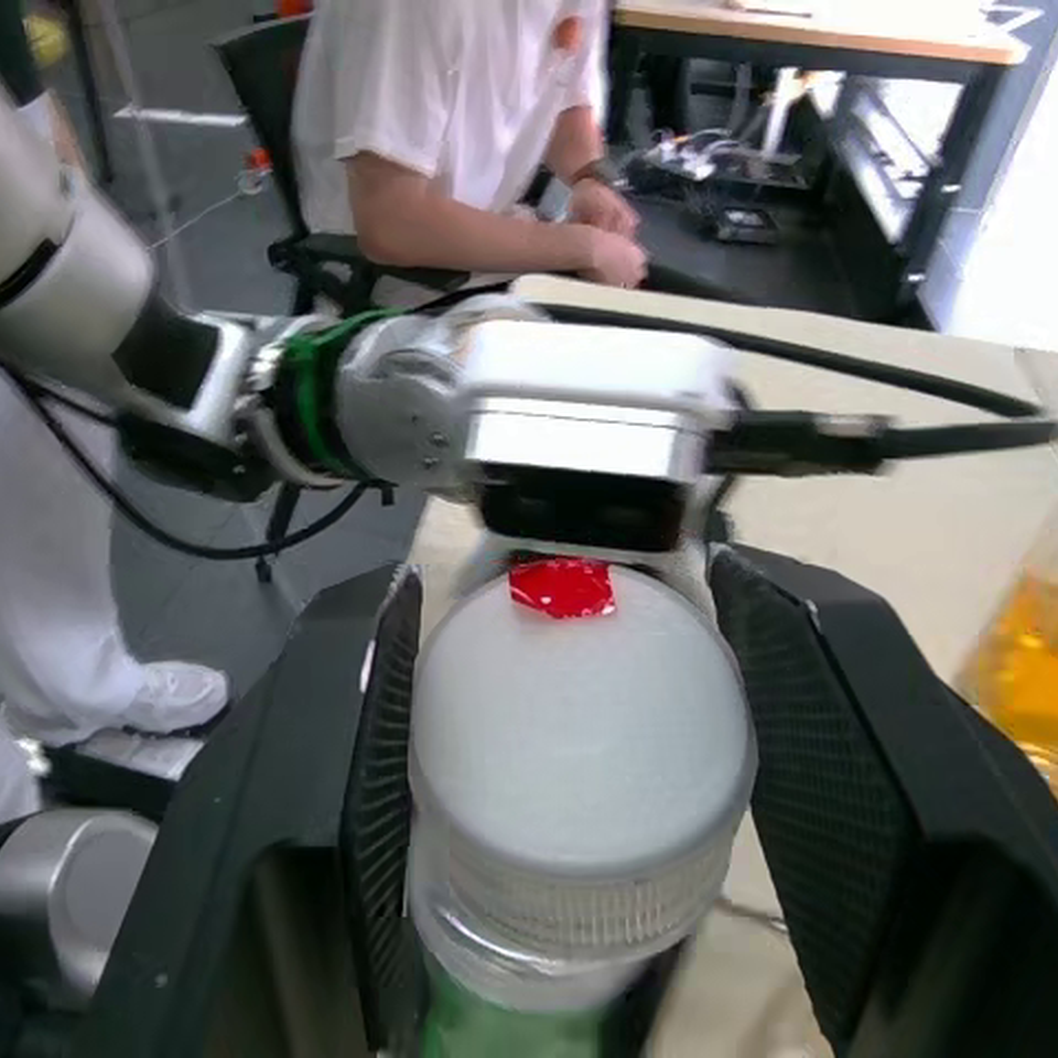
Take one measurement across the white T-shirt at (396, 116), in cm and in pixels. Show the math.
True size ≈ 30.2 cm
Edges: (296, 116), (558, 116)
Size in pixels = 558 - 296 = 262 px
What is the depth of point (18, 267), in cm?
26.6
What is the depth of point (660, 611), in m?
0.095
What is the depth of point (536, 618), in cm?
9.4
